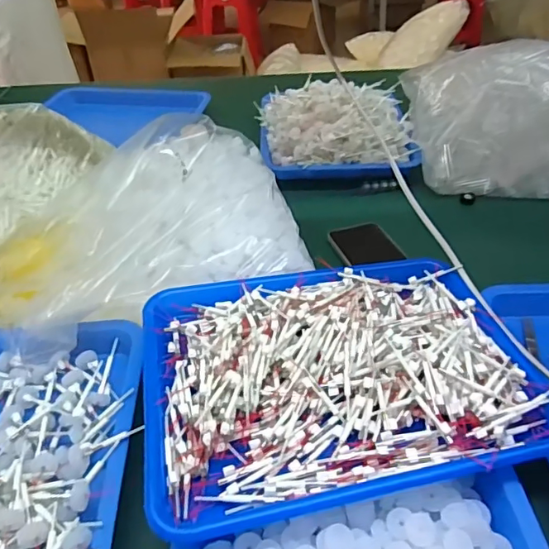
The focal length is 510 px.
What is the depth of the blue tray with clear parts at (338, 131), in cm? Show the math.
Edges: (259, 132), (411, 128)
Physical size ~ 26.2 cm
Size in pixels = sqrt((411 - 259)**2 + (132 - 128)**2) = 152 px
Distance from the camera = focal length * physical size / size in pixels = 510 * 26.2 / 152 = 87.9 cm
